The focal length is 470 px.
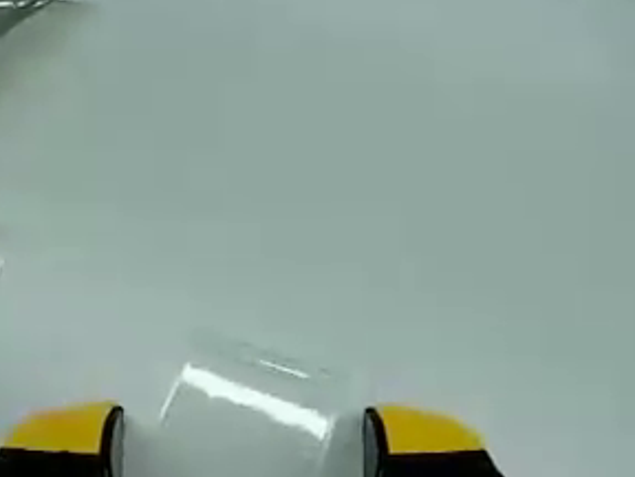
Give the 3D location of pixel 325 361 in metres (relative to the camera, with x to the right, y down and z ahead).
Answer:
(0.003, 0.038, 0.141)

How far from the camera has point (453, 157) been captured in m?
0.196

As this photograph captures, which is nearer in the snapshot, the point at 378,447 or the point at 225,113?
the point at 378,447

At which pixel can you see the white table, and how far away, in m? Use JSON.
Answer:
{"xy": [413, 60], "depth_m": 0.230}

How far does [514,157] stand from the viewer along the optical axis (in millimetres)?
202

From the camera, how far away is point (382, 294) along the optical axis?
0.156 meters

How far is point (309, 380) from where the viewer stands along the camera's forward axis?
0.450 ft

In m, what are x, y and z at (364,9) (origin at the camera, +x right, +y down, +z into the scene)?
(0.033, -0.134, 0.254)

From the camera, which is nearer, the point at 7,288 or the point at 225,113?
the point at 7,288

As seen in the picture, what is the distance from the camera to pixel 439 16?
0.263 meters

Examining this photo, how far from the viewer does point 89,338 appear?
131mm

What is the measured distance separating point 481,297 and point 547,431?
0.181ft

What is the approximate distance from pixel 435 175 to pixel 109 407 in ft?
0.489

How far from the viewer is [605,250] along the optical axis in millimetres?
182

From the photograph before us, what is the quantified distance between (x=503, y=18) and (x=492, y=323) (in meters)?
0.227

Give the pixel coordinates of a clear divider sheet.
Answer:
(243, 394)

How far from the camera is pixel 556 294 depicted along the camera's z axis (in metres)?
0.167

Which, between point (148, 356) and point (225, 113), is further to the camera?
point (225, 113)

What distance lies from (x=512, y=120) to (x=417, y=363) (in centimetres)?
13.9
